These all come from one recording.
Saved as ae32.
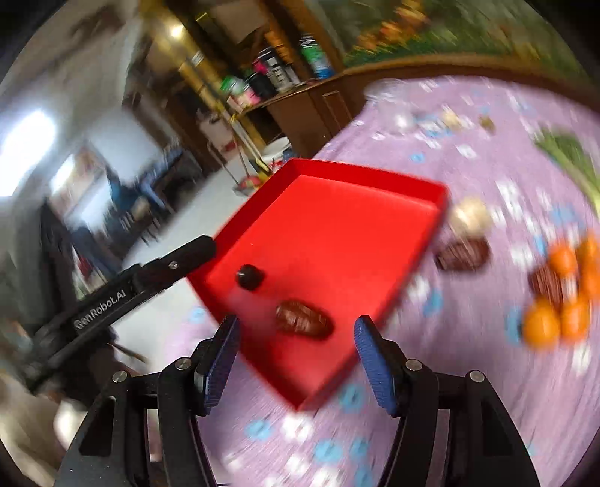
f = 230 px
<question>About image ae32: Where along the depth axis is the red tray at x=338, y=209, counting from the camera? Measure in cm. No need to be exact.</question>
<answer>27</answer>
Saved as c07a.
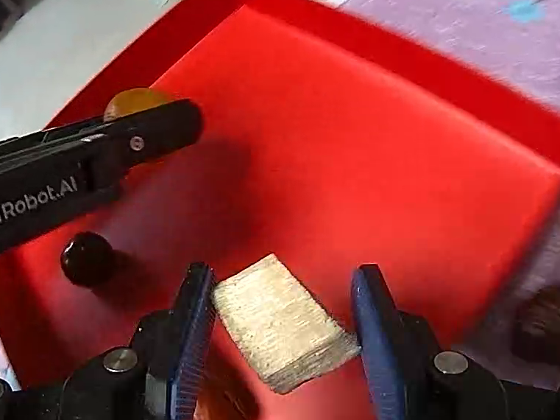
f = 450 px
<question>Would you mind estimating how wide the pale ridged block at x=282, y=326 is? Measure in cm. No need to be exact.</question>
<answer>2</answer>
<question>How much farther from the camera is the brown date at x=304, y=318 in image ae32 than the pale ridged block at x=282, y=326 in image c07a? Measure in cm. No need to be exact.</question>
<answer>8</answer>
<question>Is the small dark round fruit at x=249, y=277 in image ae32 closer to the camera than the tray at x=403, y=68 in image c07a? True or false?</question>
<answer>false</answer>
